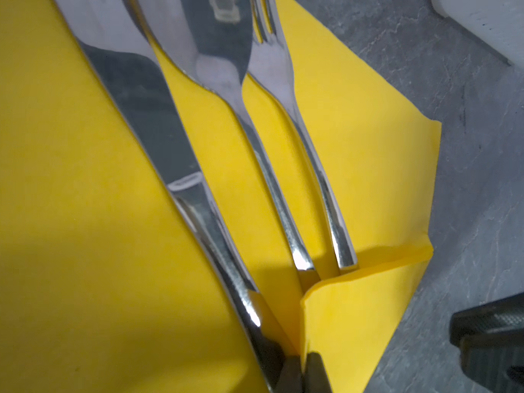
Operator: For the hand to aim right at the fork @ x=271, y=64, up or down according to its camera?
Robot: up
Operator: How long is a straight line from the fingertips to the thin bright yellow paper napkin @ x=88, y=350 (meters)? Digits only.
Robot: 0.064
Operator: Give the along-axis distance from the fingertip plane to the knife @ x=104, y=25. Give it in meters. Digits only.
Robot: 0.021
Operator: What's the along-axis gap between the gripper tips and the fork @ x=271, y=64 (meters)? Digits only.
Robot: 0.050
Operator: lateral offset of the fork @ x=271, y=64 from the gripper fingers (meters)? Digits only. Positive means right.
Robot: -0.008
